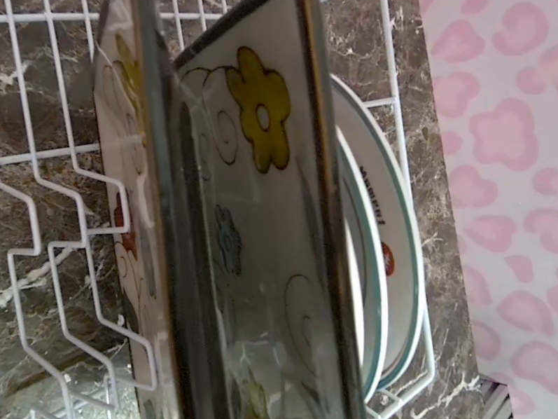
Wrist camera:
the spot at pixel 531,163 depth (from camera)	72.7 cm
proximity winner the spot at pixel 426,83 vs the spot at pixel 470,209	the spot at pixel 426,83
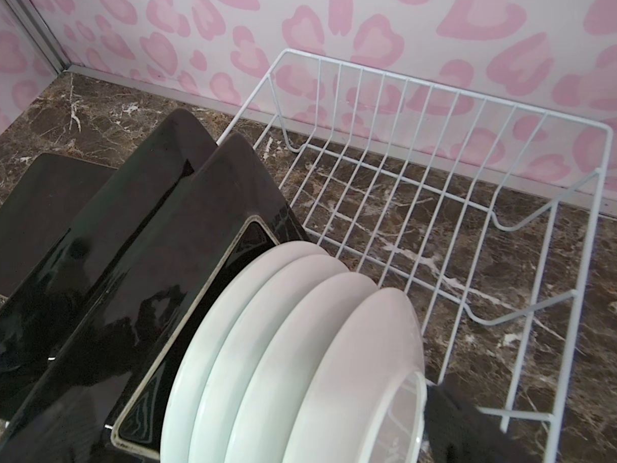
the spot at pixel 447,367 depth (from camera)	36.4 cm
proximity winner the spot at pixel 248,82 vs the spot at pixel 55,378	the spot at pixel 55,378
